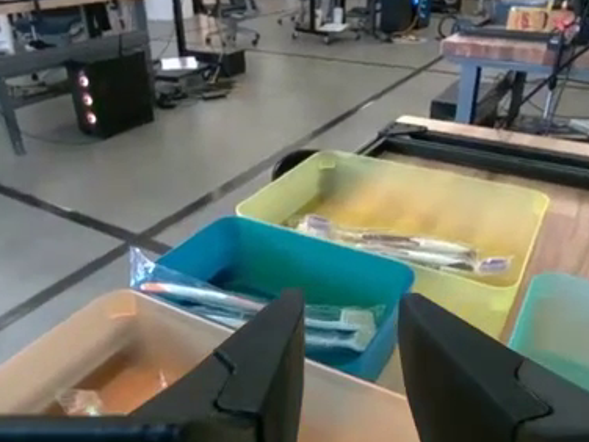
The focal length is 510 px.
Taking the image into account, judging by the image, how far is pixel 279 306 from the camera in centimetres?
9.6

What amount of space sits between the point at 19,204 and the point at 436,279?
2.739 metres

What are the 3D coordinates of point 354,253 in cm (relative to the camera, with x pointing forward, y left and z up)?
(41.0, -4.9, -2.6)

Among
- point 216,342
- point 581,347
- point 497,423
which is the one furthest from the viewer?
point 581,347

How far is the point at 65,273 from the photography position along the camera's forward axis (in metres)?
2.062

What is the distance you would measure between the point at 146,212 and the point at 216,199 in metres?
0.353

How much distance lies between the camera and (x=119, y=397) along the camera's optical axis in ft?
1.184

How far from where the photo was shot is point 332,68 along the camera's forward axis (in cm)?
509.6

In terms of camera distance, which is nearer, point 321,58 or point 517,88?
point 517,88

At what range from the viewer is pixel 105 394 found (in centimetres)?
36.2

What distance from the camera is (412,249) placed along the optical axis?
1.644 feet

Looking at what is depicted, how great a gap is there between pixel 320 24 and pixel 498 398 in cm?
630.9

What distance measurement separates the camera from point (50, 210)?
2.570 metres

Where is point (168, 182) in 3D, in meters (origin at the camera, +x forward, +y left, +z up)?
(2.850, 0.701, 0.212)

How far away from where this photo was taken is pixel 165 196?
268.4 cm

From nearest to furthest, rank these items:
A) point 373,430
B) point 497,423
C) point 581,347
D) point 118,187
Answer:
point 497,423 → point 373,430 → point 581,347 → point 118,187

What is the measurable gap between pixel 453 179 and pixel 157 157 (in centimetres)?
286.3

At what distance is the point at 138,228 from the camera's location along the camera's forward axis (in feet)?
7.837

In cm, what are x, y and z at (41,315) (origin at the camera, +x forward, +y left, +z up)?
(181.2, 90.0, -33.8)

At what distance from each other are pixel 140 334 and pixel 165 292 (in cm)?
3.9

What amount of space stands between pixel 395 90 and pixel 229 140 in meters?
1.642

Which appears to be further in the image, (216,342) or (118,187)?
(118,187)

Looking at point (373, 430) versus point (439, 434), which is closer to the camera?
point (439, 434)
